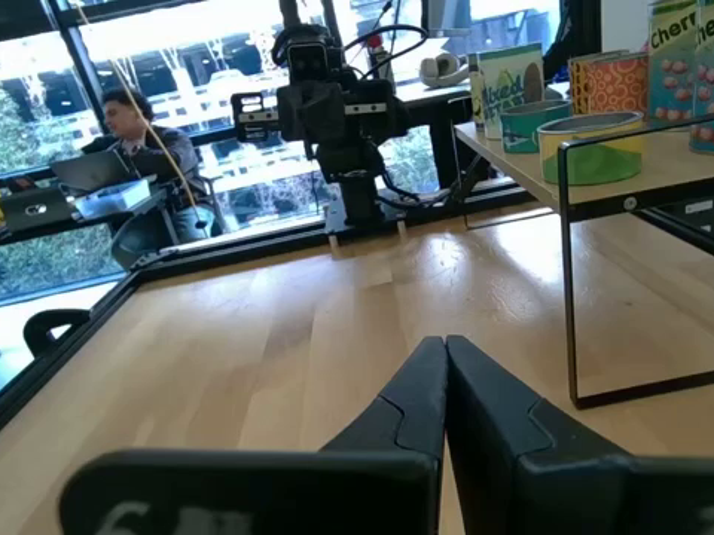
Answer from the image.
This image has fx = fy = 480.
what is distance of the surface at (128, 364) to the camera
around 54.2 centimetres
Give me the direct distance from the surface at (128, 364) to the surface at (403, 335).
around 30.6 centimetres
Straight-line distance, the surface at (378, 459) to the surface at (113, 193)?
around 233.3 centimetres
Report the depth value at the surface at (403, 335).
around 46.7 centimetres
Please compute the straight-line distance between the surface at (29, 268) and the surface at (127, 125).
around 157.7 centimetres
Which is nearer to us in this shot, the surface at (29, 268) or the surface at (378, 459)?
the surface at (378, 459)
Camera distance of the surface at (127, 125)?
around 266.0 centimetres
